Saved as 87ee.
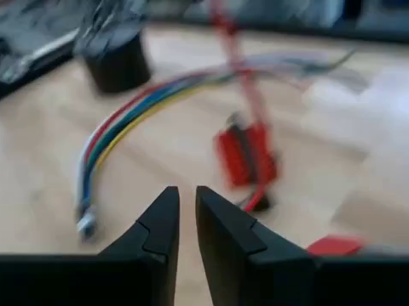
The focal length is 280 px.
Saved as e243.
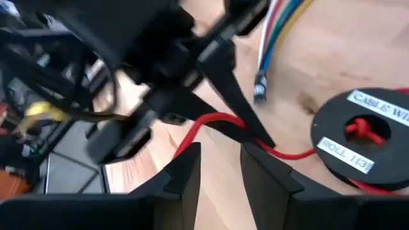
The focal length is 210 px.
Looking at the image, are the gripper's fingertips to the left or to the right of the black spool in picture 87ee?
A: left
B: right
B
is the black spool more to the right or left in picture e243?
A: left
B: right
B
